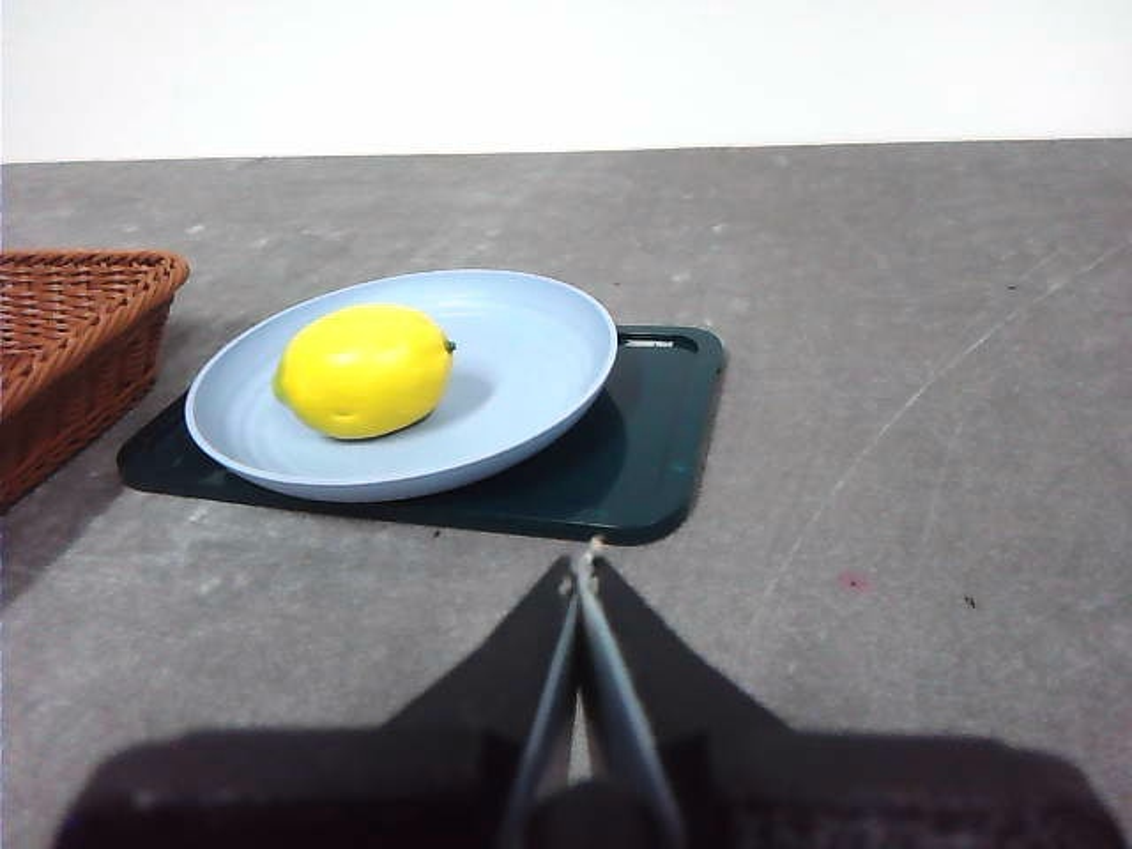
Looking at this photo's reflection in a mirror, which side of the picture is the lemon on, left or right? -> Right
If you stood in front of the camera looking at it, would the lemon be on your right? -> Yes
